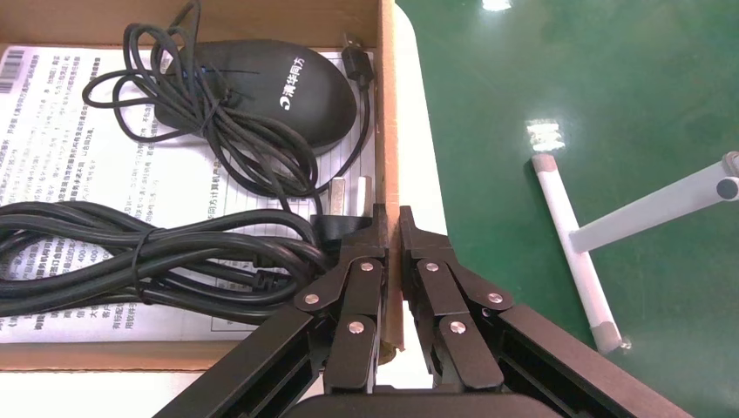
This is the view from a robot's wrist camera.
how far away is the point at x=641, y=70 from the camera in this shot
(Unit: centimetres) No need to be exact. around 121 centimetres
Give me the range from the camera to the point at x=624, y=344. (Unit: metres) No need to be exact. around 0.89 metres
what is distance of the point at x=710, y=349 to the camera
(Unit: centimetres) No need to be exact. around 92 centimetres
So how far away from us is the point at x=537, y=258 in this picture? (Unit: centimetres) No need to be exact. around 96 centimetres
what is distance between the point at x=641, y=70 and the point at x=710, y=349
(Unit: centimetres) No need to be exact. around 85 centimetres
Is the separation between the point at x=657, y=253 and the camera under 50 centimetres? no
